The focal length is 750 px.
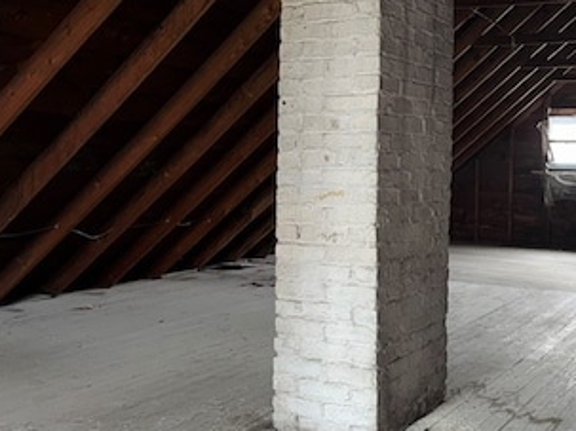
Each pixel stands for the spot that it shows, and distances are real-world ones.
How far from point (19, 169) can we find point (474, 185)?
27.9 ft

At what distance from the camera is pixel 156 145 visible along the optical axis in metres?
5.21

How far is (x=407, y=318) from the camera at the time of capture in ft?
10.1

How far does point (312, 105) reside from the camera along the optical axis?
296 cm

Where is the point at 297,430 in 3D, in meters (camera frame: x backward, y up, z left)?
(-3.04, -0.85, -0.05)

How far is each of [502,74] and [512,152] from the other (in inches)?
112

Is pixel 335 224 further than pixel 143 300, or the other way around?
pixel 143 300

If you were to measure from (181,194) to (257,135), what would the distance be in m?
0.87

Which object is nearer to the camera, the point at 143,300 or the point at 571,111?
the point at 143,300

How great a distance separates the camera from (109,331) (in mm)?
5021

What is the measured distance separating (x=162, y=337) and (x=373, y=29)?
108 inches

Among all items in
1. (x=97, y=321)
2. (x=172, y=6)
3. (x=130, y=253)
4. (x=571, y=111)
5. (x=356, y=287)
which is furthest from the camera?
(x=571, y=111)

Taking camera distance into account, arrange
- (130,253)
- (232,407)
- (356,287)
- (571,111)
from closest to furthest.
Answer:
(356,287) → (232,407) → (130,253) → (571,111)

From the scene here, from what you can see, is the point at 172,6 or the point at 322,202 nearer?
the point at 322,202

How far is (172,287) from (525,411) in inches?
155

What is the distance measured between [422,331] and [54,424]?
1.59 metres

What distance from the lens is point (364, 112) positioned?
283 centimetres

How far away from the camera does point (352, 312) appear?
289 centimetres

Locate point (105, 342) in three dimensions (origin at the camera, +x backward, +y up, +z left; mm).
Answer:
(-4712, -762, 1094)

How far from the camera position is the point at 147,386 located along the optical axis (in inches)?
150

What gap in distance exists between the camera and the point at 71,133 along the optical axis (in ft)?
15.0

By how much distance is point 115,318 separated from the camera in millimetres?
5429

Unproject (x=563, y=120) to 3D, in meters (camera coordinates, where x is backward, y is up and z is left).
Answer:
(-11.04, 1.45, -4.23)
